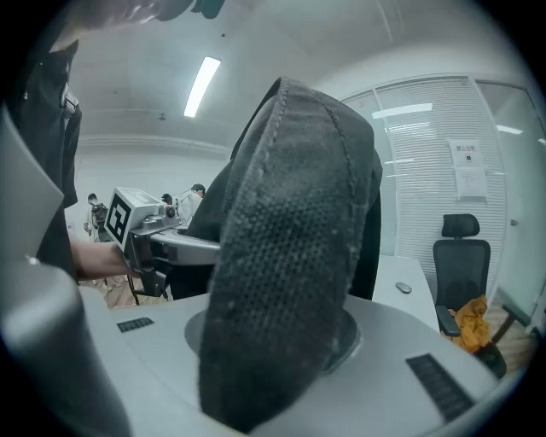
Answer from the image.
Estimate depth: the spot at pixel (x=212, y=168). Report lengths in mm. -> 2877 mm.
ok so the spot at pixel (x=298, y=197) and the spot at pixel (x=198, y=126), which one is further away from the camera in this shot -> The spot at pixel (x=198, y=126).
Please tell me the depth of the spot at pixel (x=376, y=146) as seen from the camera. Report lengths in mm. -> 891 mm.
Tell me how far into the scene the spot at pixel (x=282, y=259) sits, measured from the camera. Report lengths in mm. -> 63 mm.
